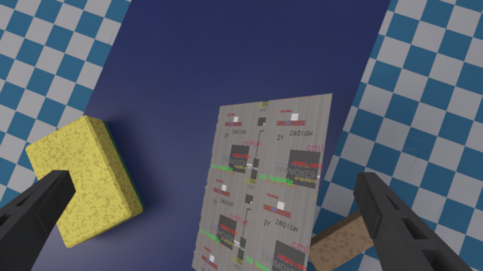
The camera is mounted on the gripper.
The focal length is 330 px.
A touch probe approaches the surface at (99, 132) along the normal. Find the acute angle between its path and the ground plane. About 0°.
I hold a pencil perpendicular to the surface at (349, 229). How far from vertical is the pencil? About 1°.
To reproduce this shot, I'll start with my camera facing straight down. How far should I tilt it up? About 8°.
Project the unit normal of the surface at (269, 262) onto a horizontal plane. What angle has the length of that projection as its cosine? About 38°.
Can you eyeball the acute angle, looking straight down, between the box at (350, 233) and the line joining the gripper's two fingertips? About 32°.
